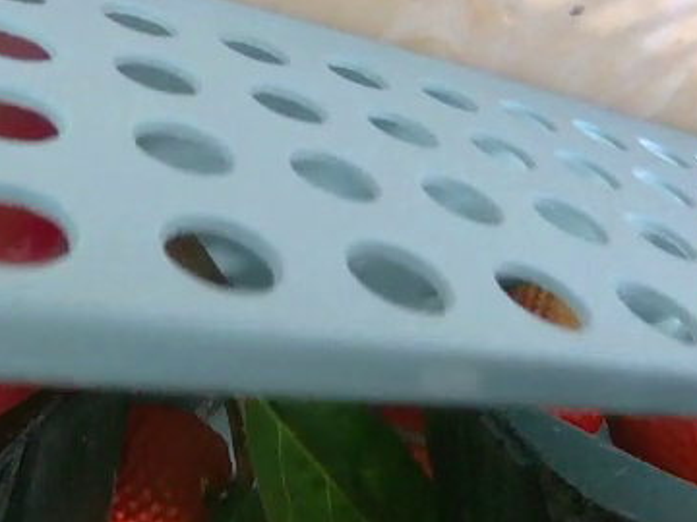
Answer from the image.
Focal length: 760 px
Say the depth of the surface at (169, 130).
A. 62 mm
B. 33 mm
A.
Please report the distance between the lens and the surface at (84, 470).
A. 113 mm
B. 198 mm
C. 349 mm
A.
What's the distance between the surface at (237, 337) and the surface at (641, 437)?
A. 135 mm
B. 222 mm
A.
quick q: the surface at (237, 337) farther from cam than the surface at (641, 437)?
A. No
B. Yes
A.
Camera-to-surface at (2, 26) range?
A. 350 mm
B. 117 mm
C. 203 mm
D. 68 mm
D.
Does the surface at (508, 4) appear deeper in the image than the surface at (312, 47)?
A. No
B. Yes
B.
